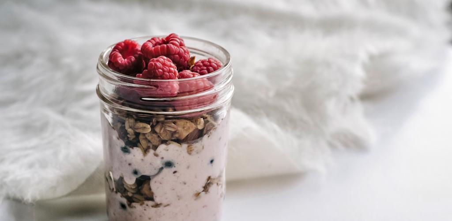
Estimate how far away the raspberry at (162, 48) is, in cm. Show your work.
Opposite edges: (143, 43), (190, 57)
True span ≈ 2.5 cm
Apparent span = √((190 - 143)² + (57 - 43)²) = 49 px
Focal length ≈ 930 px
Distance = focal length × true span / apparent span = 930 × 2.5 / 49 = 47.4 cm
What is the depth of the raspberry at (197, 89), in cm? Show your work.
Opposite edges: (176, 96), (217, 96)
True span ≈ 2.0 cm
Apparent span = 217 - 176 = 41 px
Distance = focal length × true span / apparent span = 930 × 2.0 / 41 = 45.4 cm
